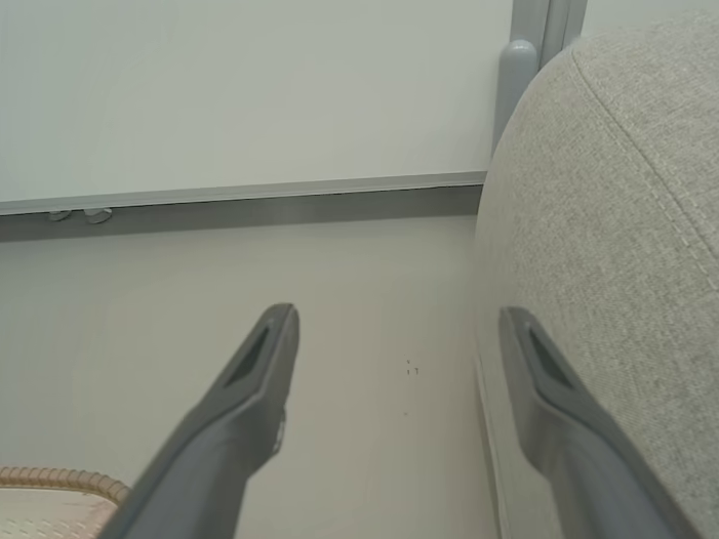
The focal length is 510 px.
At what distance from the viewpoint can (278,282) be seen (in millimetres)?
625

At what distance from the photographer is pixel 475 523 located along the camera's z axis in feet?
1.296

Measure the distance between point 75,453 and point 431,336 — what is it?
0.367 meters

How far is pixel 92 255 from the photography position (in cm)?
69.8

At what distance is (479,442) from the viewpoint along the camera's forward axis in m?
0.444

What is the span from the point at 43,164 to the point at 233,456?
69.7 centimetres

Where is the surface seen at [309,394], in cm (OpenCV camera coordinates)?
(-4.9, 12.5, 50.2)

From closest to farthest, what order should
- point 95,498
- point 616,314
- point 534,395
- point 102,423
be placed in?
point 534,395 → point 616,314 → point 95,498 → point 102,423

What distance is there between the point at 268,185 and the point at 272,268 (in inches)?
4.31

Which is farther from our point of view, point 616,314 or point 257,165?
point 257,165

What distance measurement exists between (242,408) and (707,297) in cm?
13.6

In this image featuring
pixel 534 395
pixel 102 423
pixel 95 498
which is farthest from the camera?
pixel 102 423

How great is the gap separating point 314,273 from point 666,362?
50.7 centimetres

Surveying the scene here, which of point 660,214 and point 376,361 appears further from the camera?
point 376,361

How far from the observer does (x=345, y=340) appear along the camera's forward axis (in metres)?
0.547

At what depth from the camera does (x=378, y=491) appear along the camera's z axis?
1.387 feet

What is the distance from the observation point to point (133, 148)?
62.6 centimetres

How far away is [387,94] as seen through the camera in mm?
575

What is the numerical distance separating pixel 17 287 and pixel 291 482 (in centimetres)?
47.7

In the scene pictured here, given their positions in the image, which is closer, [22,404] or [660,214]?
[660,214]

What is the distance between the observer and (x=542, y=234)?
22.9 centimetres

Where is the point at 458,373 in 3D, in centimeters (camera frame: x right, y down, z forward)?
(10.0, 10.5, 49.9)

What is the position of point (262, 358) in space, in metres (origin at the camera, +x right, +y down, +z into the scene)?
(-0.018, 0.016, 0.093)
